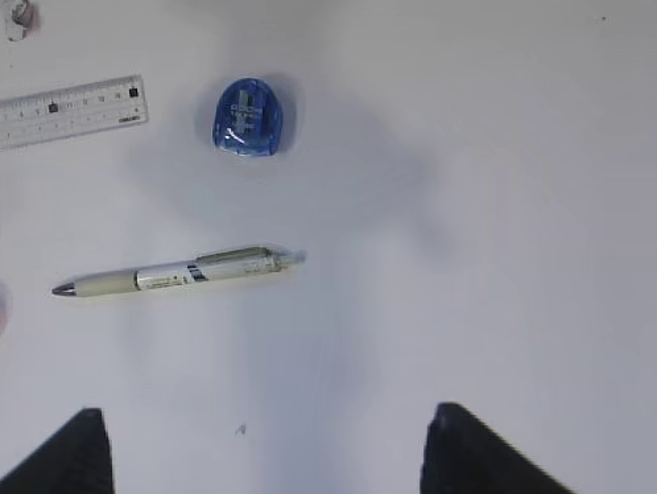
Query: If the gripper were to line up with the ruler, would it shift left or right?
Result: Left
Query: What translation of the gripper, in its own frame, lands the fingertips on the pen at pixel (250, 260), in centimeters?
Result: 0.3 cm left; 6.3 cm down; 23.7 cm forward
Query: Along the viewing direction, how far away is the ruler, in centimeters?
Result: 39.5 cm
